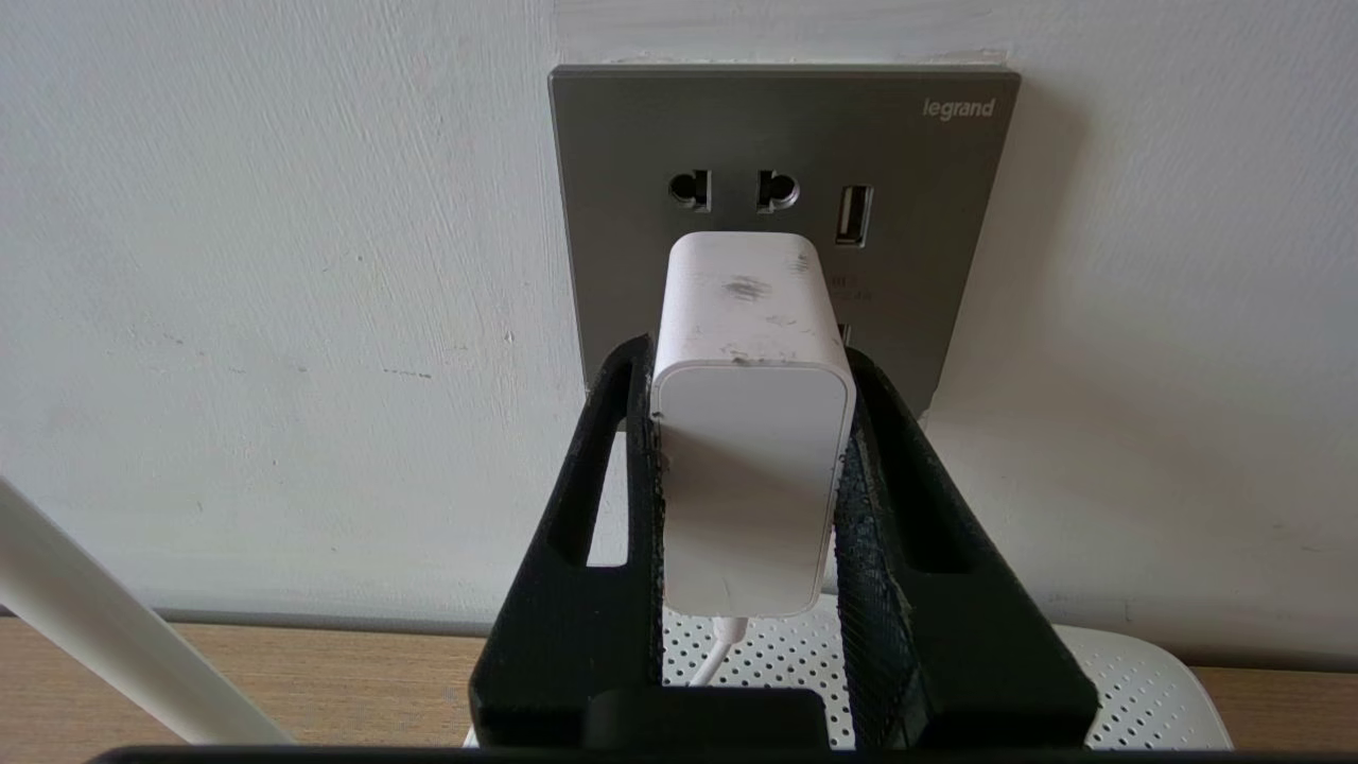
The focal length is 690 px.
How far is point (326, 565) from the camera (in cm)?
22.9
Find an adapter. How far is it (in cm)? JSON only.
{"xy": [754, 424], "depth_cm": 10.3}
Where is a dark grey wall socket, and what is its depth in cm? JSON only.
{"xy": [784, 127], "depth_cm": 12.5}
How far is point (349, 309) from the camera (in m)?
0.166
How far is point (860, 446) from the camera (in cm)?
9.8
